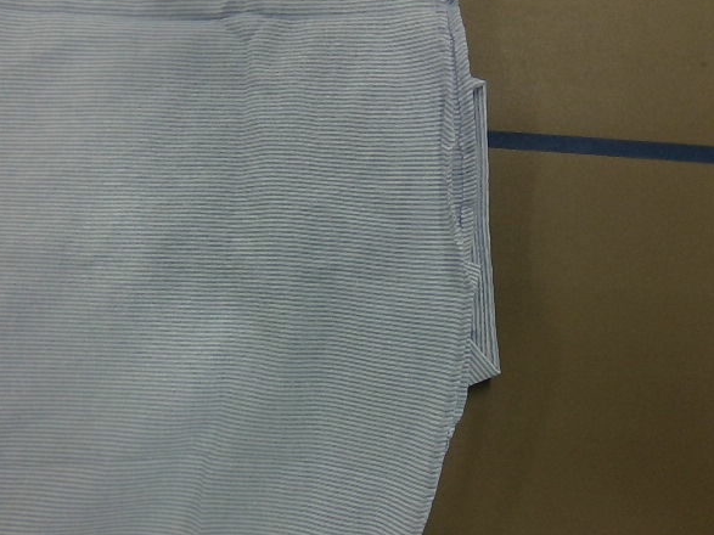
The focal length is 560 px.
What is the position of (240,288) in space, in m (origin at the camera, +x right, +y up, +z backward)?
(-0.065, -0.012, -0.314)

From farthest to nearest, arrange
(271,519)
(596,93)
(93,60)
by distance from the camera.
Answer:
1. (93,60)
2. (596,93)
3. (271,519)

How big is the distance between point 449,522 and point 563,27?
285 mm

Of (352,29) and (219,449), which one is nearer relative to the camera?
(219,449)

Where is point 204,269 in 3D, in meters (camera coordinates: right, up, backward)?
(-0.085, -0.001, -0.316)

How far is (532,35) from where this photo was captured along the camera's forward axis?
1.061 ft

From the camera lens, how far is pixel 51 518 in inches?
11.79

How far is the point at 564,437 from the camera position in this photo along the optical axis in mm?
300

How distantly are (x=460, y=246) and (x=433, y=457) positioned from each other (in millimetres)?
112

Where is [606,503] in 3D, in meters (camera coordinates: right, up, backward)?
(0.133, -0.126, -0.295)

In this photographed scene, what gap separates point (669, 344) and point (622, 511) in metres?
0.092

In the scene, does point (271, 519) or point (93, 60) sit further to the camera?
point (93, 60)

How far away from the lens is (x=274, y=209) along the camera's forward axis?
314 mm

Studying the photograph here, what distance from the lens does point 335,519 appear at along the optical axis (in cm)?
29.2

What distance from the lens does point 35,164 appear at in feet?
1.091

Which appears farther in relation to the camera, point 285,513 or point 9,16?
point 9,16

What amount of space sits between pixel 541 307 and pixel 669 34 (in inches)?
6.80

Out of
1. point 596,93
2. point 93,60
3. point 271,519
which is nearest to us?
point 271,519

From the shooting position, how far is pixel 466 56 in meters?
0.306

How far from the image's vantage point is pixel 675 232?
307 millimetres

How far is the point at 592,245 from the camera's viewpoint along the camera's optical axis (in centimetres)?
31.0

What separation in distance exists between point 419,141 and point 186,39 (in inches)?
6.05

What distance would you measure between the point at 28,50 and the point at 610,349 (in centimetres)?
38.0
